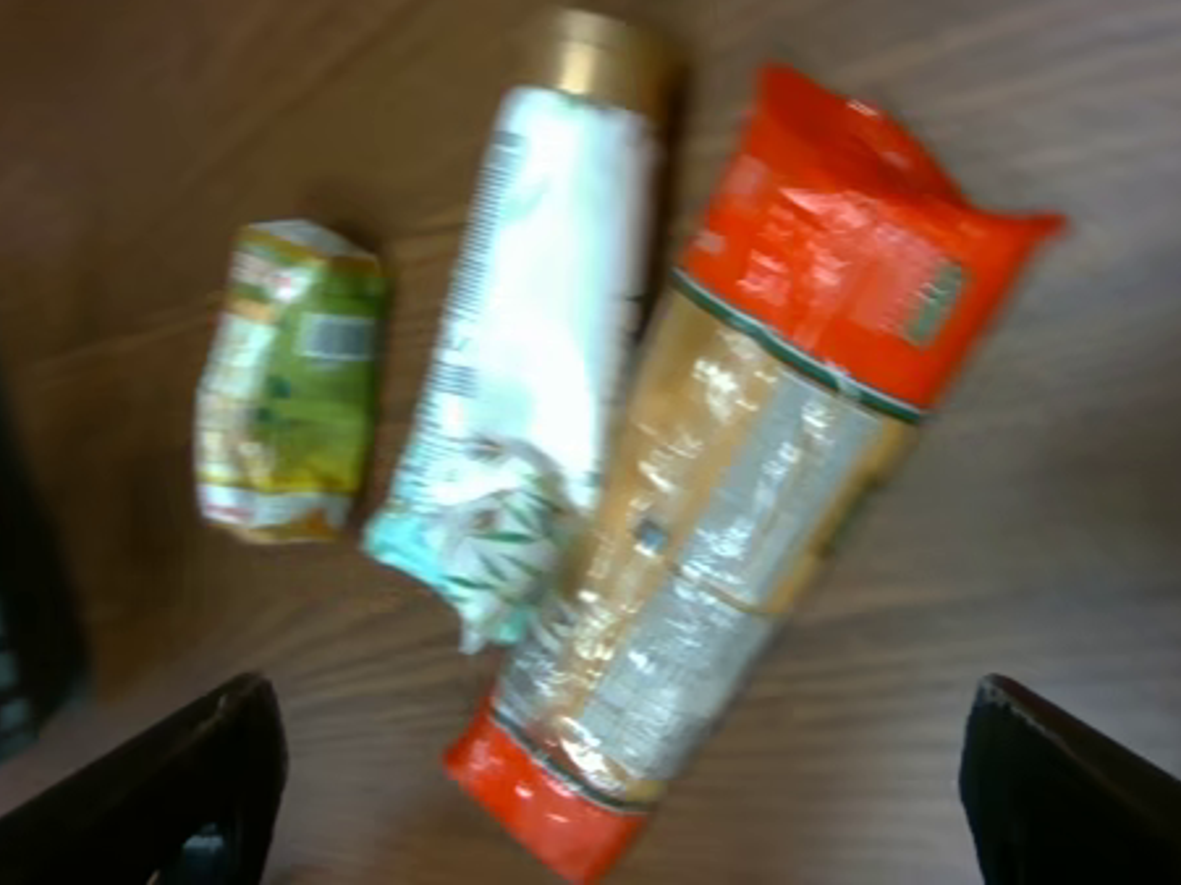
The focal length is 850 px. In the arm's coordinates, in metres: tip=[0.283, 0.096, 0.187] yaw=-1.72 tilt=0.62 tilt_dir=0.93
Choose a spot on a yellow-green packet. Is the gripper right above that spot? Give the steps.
Yellow-green packet: pixel (286, 396)
Going straight down, the gripper lands at: (961, 443)
Error right in the picture ~ -0.261 m
Error up in the picture ~ 0.000 m
Picture right, in the arm's axes = (cos(yaw), sin(yaw)) = (cos(-1.72), sin(-1.72)) = (-0.149, -0.989)
Picture up, in the arm's axes = (-sin(yaw), cos(yaw)) = (0.989, -0.149)
Move = error right * picture right + error up * picture up = -0.261 * (-0.149, -0.989) + 0.000 * (0.989, -0.149) = (0.039, 0.258) m
Goal = tip + move = (0.283, 0.096) + (0.039, 0.258) = (0.322, 0.354) m
Distance to move = sqrt(0.039**2 + 0.258**2) = 0.261 m
Lined up (within 0.02 m)? 0.261 >= 0.02, so no
